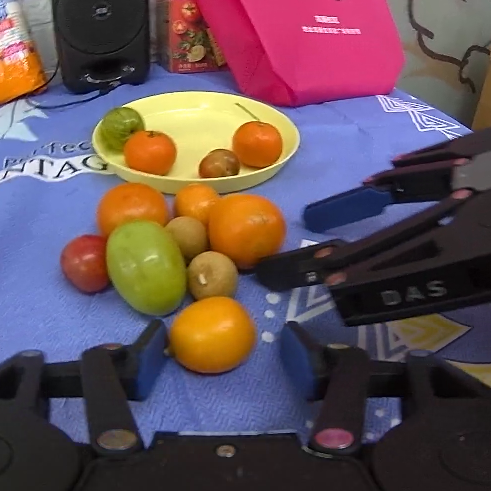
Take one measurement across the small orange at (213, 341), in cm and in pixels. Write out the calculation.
Actual size: about 3.1 cm
Edge pixels: (213, 297), (213, 373)
Size in the image = 373 - 297 = 76 px
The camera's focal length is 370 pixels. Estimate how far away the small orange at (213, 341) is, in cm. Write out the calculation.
Depth = focal length * actual size / size in the image = 370 * 3.1 / 76 = 15.1 cm
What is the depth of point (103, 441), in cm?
5.9
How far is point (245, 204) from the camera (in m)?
0.197
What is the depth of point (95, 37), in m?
0.401
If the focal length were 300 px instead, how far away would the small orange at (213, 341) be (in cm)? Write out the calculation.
Depth = focal length * actual size / size in the image = 300 * 3.1 / 76 = 12.2 cm
